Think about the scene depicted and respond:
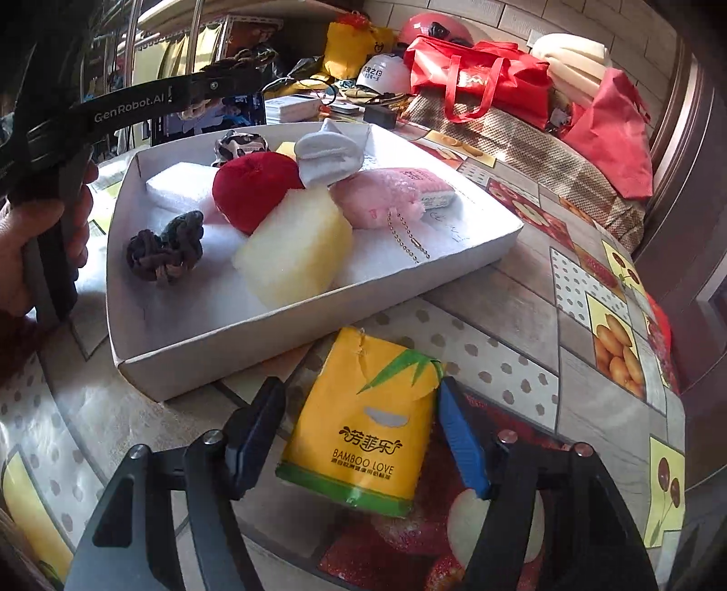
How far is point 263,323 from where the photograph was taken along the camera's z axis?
4.18 inches

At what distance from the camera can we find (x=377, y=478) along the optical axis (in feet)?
0.28

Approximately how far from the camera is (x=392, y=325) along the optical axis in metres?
0.17

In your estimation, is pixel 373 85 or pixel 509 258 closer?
pixel 509 258

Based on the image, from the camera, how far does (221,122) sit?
0.907 feet

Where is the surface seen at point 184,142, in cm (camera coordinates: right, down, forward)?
(-18.1, -17.1, 21.0)

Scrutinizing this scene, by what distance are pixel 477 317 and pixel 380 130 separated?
0.28 m

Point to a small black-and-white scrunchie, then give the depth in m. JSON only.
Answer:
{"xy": [238, 145], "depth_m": 0.215}

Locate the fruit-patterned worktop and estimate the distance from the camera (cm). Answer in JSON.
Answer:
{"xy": [522, 291], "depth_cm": 22.4}

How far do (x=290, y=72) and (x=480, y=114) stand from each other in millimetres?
694

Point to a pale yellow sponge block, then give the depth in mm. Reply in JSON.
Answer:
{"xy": [295, 250], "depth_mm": 132}

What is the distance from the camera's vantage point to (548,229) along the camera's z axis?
338 mm

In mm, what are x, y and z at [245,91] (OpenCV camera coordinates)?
(-71, -135, 124)

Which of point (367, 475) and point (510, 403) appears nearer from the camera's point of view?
point (367, 475)

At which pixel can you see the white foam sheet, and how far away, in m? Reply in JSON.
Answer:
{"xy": [177, 186], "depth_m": 0.182}

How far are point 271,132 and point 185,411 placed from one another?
0.29 meters

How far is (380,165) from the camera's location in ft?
1.04

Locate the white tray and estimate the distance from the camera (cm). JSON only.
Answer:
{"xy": [272, 329], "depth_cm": 11.4}

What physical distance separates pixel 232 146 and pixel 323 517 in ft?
0.96

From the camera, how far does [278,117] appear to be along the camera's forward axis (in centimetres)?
36.4

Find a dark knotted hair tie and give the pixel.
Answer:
(166, 250)

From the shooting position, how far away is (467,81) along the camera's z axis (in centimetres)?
49.2
